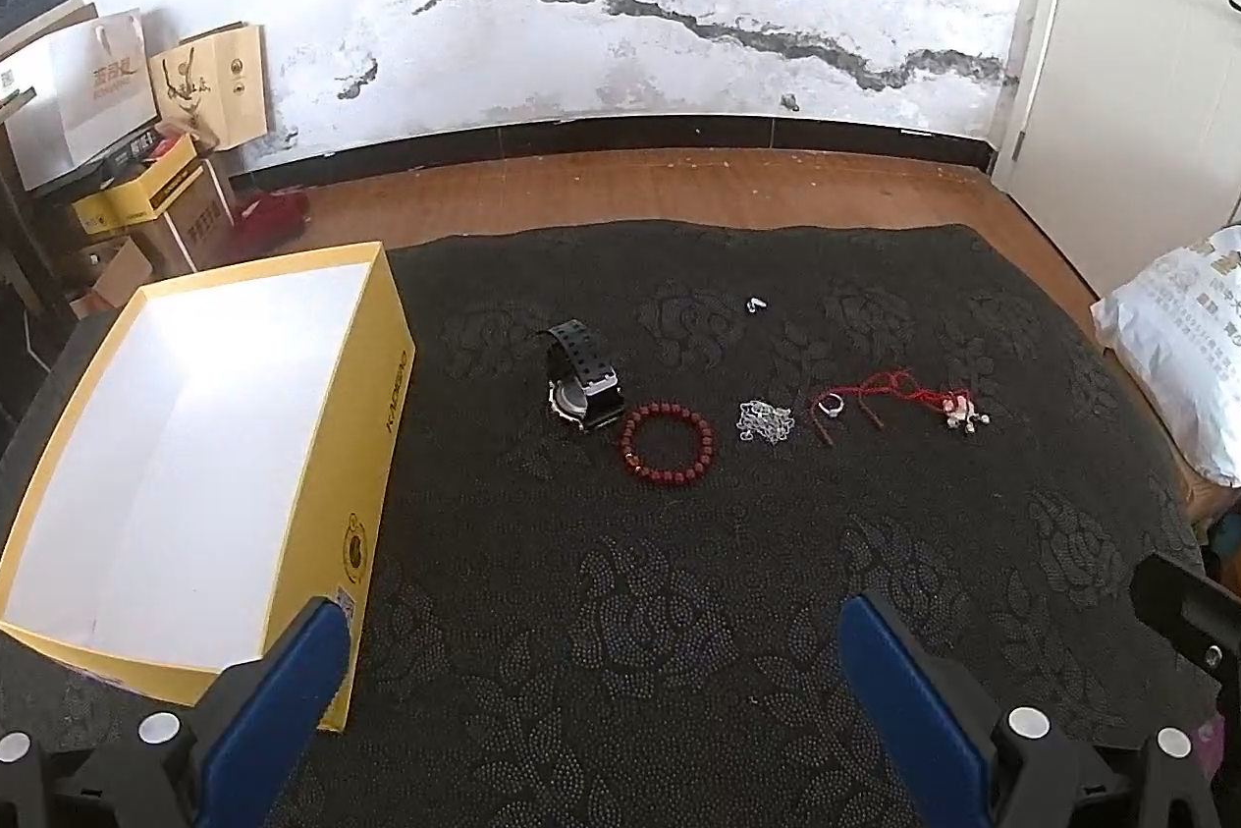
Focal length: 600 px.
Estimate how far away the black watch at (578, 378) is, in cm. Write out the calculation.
Physical size ≈ 7.2 cm
Edges: (558, 324), (597, 427)
Size in the image = √((597 - 558)² + (427 - 324)²) = 110 px
Depth = focal length · physical size / size in the image = 600 · 7.2 / 110 = 39.3 cm
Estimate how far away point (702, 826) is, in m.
0.254
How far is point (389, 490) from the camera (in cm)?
39.4
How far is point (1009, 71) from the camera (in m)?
1.297
